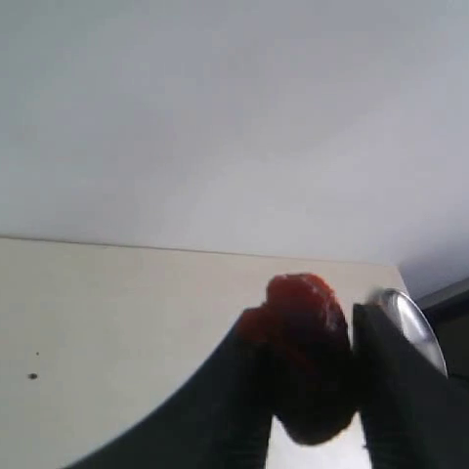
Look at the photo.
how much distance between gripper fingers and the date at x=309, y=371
1.6 cm
